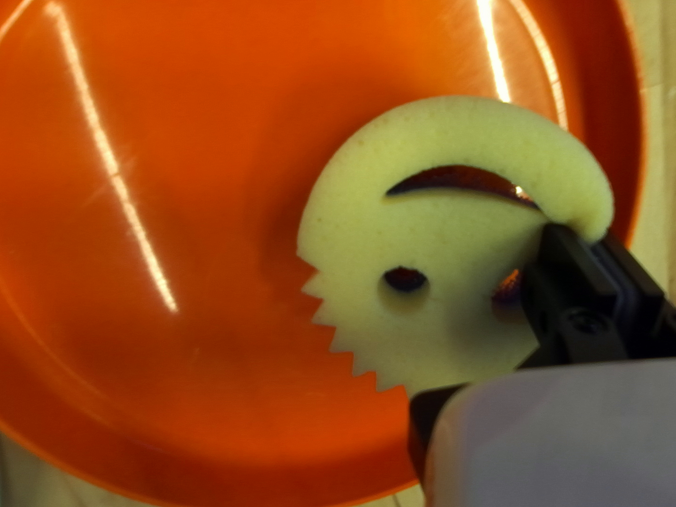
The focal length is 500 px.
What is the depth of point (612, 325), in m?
0.109
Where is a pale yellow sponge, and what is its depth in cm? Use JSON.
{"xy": [458, 231], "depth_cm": 14.7}
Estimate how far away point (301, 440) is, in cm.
22.4
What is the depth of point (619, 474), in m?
0.062
